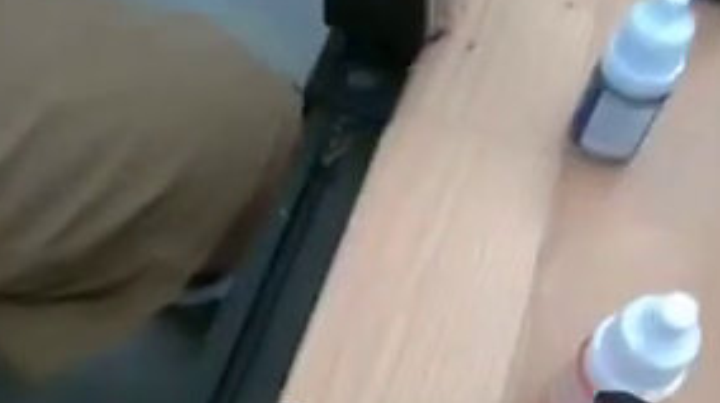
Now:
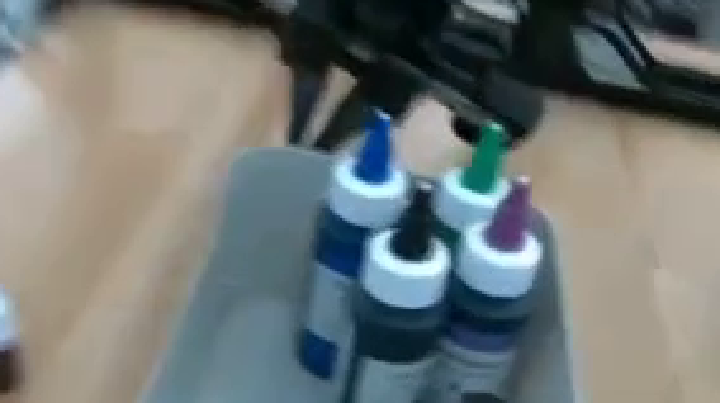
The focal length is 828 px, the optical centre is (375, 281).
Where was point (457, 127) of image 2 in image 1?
out of view
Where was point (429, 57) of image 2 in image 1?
out of view
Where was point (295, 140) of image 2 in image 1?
out of view
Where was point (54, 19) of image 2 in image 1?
out of view
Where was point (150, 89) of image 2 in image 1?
out of view
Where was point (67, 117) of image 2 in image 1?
out of view
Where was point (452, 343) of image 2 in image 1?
out of view
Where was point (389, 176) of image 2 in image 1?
out of view
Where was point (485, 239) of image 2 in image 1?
out of view
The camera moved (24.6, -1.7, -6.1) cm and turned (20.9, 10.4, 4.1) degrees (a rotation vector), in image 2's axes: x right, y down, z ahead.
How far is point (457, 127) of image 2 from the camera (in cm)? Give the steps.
Match in image 1: out of view, so can't triangulate
Estimated depth ≈ 43.4 cm
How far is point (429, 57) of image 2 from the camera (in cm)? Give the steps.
Match in image 1: out of view, so can't triangulate
Estimated depth ≈ 38.3 cm
